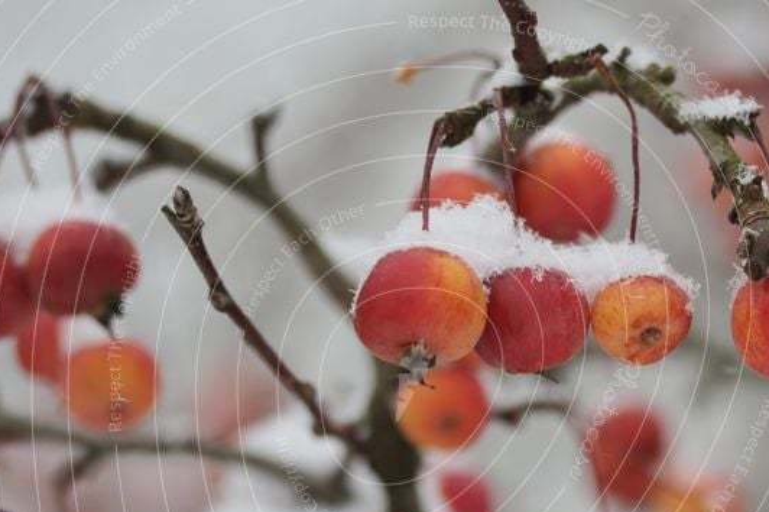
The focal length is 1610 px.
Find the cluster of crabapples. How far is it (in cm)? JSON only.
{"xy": [522, 294], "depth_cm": 27.5}
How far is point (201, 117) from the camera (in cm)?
32.6
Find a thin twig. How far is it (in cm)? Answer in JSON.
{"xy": [100, 444], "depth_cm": 32.8}
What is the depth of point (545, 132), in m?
0.307
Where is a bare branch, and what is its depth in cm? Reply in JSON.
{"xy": [243, 323], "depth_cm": 32.5}
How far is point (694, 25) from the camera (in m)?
0.330
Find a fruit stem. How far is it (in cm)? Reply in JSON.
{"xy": [635, 141], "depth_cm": 30.7}
